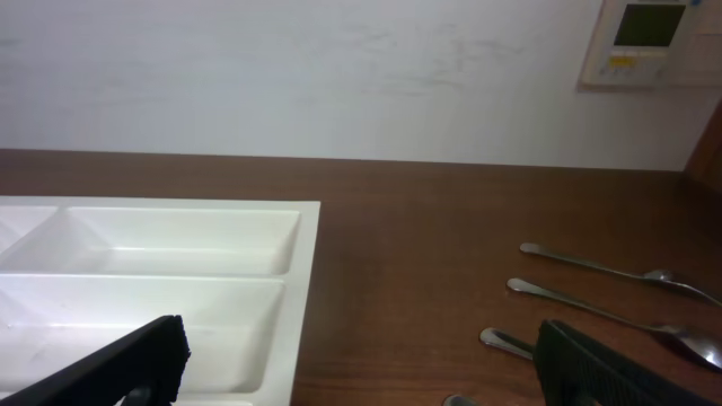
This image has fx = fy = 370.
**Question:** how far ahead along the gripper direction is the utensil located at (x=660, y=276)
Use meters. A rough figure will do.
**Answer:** I'd say 0.24 m.

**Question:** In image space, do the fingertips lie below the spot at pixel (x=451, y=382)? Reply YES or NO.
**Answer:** NO.

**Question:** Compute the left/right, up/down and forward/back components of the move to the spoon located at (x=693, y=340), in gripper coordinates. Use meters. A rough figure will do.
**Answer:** Shift 0.28 m right, 0.16 m down and 0.16 m forward.

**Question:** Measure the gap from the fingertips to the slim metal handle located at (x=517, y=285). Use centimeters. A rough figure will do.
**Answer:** Approximately 31 cm.

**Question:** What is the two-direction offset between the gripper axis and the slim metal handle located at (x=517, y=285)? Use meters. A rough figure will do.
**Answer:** Shift 0.15 m right and 0.15 m down.

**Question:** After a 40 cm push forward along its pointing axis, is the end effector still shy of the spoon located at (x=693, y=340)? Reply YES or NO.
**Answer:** NO

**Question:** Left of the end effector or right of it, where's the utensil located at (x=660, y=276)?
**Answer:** Right, that's it.

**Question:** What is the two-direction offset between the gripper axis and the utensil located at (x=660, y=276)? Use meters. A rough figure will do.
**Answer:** Move 0.31 m right and 0.15 m down.

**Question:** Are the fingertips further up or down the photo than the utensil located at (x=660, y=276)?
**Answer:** In the photo, the fingertips appear further down.

